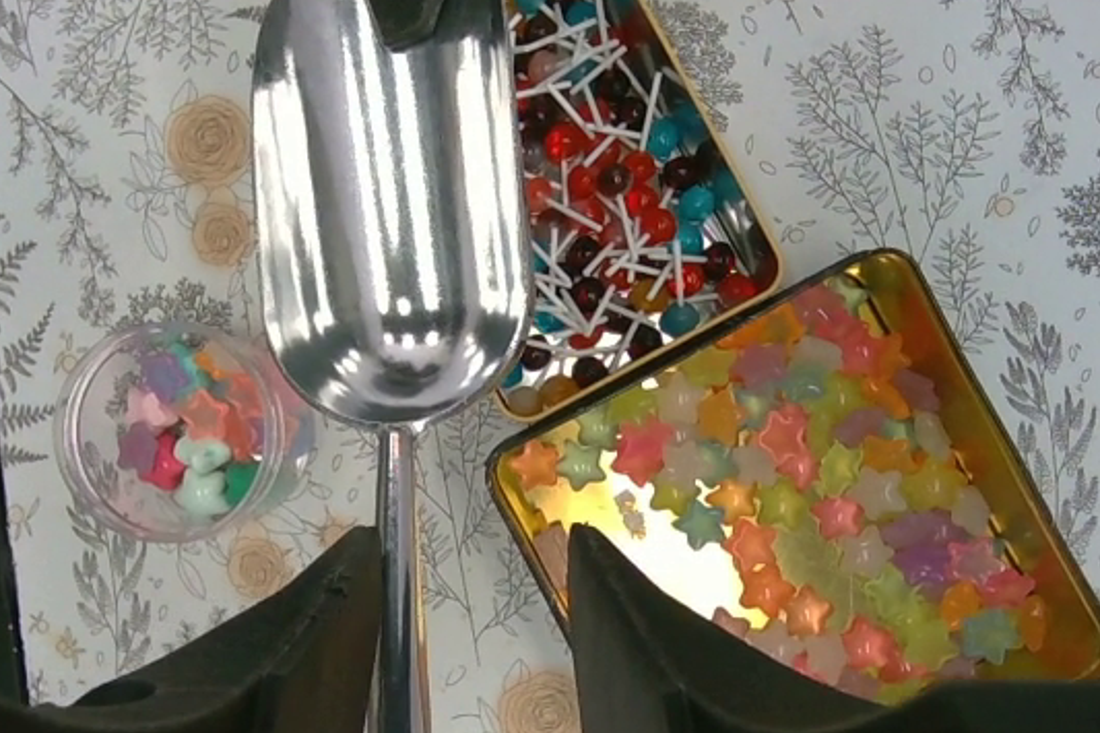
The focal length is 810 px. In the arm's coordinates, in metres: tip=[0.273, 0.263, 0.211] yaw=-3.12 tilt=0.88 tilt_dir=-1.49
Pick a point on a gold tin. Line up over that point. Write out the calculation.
Gold tin: at (1084, 649)
Where the gripper would land: (506, 497)
Gap right in the picture: about 0.211 m
Gap up in the picture: about -0.055 m
Picture right, in the arm's axes = (cos(yaw), sin(yaw)) = (cos(-3.12), sin(-3.12)) = (-1.000, -0.022)
Picture up, in the arm's axes = (-sin(yaw), cos(yaw)) = (0.022, -1.000)
Move = gap right * picture right + gap up * picture up = 0.211 * (-1.000, -0.022) + (-0.055) * (0.022, -1.000) = (-0.212, 0.050) m
New position = tip + move = (0.273, 0.263) + (-0.212, 0.050) = (0.061, 0.313) m
Distance to move = sqrt((-0.212)^2 + 0.050^2) = 0.218 m
Lined up already (within 0.02 m)? 0.218 >= 0.02, so no
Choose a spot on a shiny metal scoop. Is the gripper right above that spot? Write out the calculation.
Shiny metal scoop: at (395, 275)
Where the gripper would land: (506, 497)
Gap right in the picture: about -0.018 m
Gap up in the picture: about 0.053 m
Picture right, in the arm's axes = (cos(yaw), sin(yaw)) = (cos(-3.12), sin(-3.12)) = (-1.000, -0.022)
Picture up, in the arm's axes = (-sin(yaw), cos(yaw)) = (0.022, -1.000)
Move = gap right * picture right + gap up * picture up = -0.018 * (-1.000, -0.022) + 0.053 * (0.022, -1.000) = (0.019, -0.053) m
New position = tip + move = (0.273, 0.263) + (0.019, -0.053) = (0.292, 0.210) m
Distance to move = sqrt(0.019^2 + (-0.053)^2) = 0.056 m
Lined up (within 0.02 m)? 0.056 >= 0.02, so no
